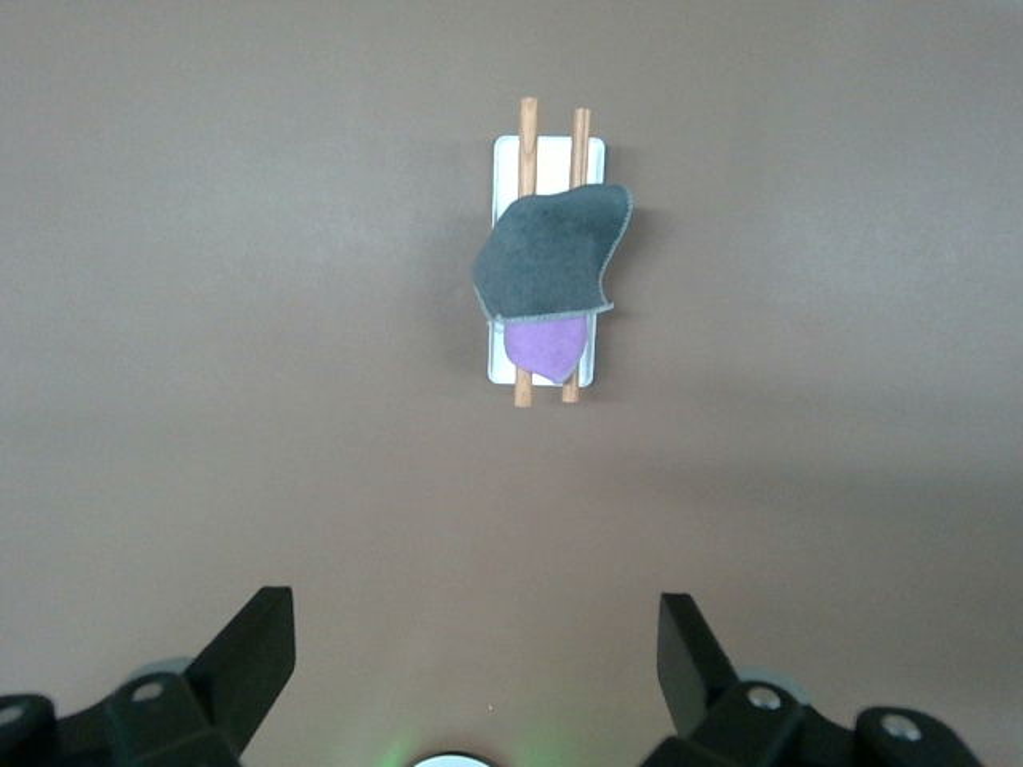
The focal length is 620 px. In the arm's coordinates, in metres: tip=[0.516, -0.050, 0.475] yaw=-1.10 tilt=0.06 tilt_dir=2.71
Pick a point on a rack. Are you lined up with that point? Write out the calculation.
Rack: pixel (529, 152)
Going straight down, the gripper lands at: (529, 392)
Offset right in the picture: about 0.007 m
Offset up in the picture: about 0.204 m
Picture right, in the arm's axes = (cos(yaw), sin(yaw)) = (cos(-1.10), sin(-1.10)) = (0.454, -0.891)
Picture up, in the arm's axes = (-sin(yaw), cos(yaw)) = (0.891, 0.454)
Move = offset right * picture right + offset up * picture up = 0.007 * (0.454, -0.891) + 0.204 * (0.891, 0.454) = (0.185, 0.086) m
Target = tip + move = (0.516, -0.050) + (0.185, 0.086) = (0.701, 0.036) m
Length of the move = sqrt(0.185^2 + 0.086^2) = 0.204 m
Lined up (within 0.02 m)? 0.204 >= 0.02, so no
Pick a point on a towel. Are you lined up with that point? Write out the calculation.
Towel: pixel (552, 258)
Going straight down, the gripper lands at: (529, 392)
Offset right in the picture: about 0.024 m
Offset up in the picture: about 0.124 m
Picture right, in the arm's axes = (cos(yaw), sin(yaw)) = (cos(-1.10), sin(-1.10)) = (0.454, -0.891)
Picture up, in the arm's axes = (-sin(yaw), cos(yaw)) = (0.891, 0.454)
Move = offset right * picture right + offset up * picture up = 0.024 * (0.454, -0.891) + 0.124 * (0.891, 0.454) = (0.121, 0.035) m
Target = tip + move = (0.516, -0.050) + (0.121, 0.035) = (0.637, -0.015) m
Length of the move = sqrt(0.121^2 + 0.035^2) = 0.126 m
Lined up (within 0.02 m)? 0.126 >= 0.02, so no
